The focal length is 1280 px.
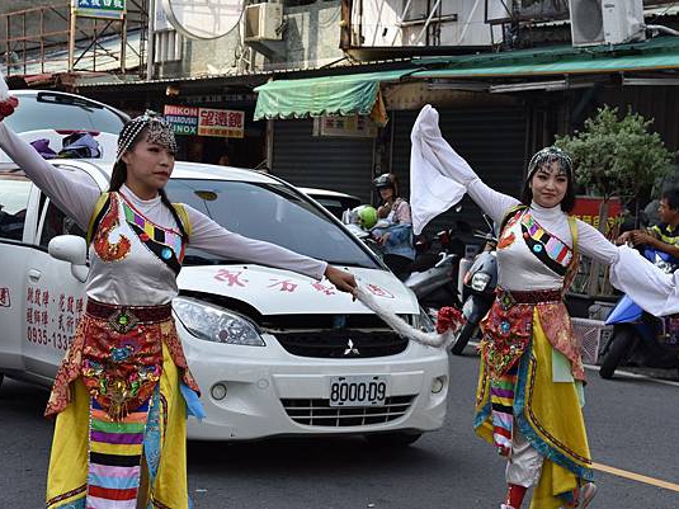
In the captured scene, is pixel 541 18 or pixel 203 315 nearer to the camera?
pixel 203 315

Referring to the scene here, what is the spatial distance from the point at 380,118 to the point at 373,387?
1086 cm

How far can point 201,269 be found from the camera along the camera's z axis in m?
6.88

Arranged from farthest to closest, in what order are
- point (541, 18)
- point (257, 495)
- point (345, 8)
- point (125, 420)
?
1. point (345, 8)
2. point (541, 18)
3. point (257, 495)
4. point (125, 420)

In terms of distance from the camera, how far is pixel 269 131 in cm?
2327

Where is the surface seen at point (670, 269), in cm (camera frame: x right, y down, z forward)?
(280, 13, 1083)

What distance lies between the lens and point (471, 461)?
737cm

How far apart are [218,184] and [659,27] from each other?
7657 mm

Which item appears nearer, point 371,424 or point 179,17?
point 371,424

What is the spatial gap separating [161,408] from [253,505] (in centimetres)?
165

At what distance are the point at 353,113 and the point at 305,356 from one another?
11.1m

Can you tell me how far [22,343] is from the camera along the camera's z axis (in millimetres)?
7810

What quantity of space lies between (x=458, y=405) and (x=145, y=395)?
4.88 meters

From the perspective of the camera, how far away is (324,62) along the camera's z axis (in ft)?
67.8

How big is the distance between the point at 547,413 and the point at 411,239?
8873 millimetres

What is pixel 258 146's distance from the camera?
2500 centimetres

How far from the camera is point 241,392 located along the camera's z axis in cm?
646

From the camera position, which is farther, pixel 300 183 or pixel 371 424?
pixel 300 183

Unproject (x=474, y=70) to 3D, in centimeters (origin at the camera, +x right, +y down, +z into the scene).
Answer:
(162, -221, 1538)

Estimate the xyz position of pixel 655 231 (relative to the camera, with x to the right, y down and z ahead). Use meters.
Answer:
(2.73, -0.20, 11.07)

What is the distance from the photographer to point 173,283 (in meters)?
4.64

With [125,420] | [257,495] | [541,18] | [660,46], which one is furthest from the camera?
[541,18]

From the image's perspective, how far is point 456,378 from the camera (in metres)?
10.6
